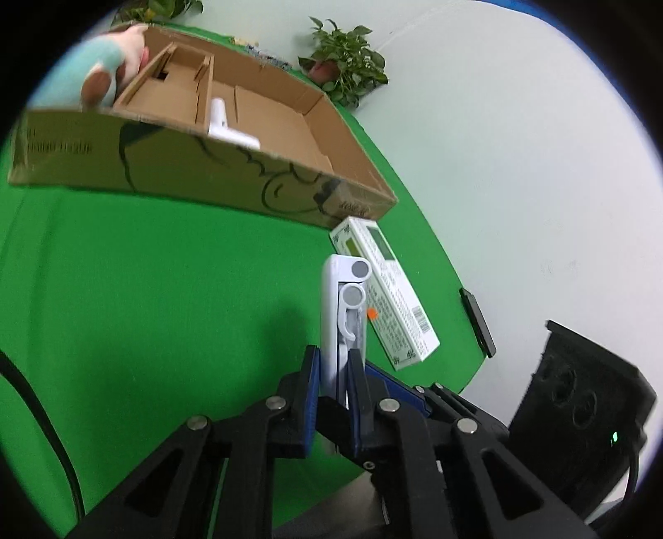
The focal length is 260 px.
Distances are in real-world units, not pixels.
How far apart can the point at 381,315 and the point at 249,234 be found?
15.7 centimetres

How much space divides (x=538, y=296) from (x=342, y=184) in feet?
1.937

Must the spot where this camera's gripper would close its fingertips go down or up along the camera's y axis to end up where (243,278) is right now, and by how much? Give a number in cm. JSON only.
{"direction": "up", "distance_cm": 4.1}

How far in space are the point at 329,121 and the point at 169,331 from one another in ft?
1.457

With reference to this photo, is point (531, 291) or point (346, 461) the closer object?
point (346, 461)

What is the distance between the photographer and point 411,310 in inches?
10.70

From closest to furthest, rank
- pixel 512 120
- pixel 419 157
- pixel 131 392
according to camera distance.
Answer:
pixel 131 392 → pixel 512 120 → pixel 419 157

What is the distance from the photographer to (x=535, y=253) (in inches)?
19.82

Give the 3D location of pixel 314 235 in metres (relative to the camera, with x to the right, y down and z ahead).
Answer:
(-0.022, -0.058, 0.287)

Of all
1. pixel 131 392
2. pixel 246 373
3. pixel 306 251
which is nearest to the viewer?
pixel 131 392

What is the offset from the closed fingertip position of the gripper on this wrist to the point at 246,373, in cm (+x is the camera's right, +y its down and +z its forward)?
(-5.8, 2.4, 2.7)

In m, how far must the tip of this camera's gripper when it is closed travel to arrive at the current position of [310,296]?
0.110

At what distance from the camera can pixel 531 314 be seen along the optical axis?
0.509 meters

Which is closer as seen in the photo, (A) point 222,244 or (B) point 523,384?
(A) point 222,244

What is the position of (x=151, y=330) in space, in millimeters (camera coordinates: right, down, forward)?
(-111, 27, 125)

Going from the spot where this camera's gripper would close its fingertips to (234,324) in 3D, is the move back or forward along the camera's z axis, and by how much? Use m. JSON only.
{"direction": "forward", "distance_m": 0.039}

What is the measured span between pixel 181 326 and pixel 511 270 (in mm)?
707

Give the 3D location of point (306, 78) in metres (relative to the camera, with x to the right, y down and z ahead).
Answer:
(-0.122, -0.925, 0.848)

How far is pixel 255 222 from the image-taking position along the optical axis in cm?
23.2

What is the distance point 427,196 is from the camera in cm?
73.3

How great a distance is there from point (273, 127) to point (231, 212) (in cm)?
22.9

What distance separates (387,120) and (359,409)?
3.435 feet

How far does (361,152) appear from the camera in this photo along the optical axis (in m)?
0.352

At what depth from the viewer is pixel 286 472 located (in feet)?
0.442

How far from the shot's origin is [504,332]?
56.1 cm

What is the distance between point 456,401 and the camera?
0.154 m

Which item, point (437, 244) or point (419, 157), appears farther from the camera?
point (419, 157)
